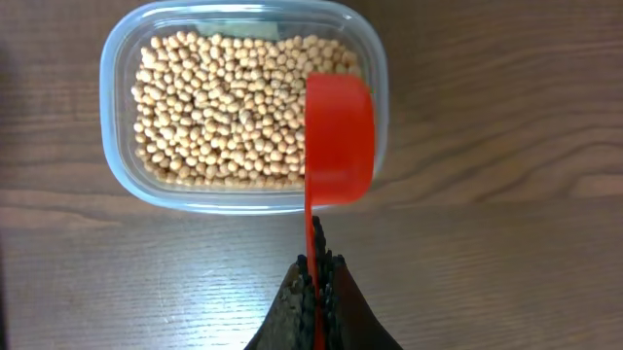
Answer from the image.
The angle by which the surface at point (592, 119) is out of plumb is 90°.
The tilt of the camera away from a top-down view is 4°.
